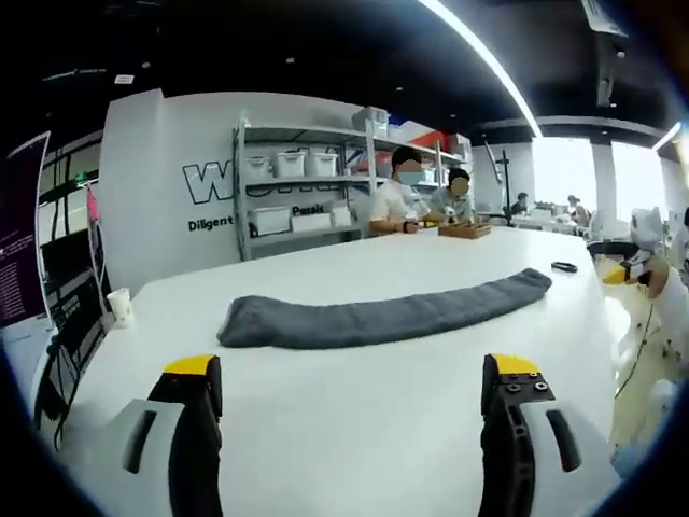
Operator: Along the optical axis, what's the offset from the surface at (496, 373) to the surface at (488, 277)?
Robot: ~0.49 meters
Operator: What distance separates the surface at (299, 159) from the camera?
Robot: ~2.03 meters
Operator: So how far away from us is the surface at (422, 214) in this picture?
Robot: ~1.69 meters
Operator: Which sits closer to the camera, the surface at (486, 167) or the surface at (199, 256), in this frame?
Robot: the surface at (199, 256)
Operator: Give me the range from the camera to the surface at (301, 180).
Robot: ~2.11 meters
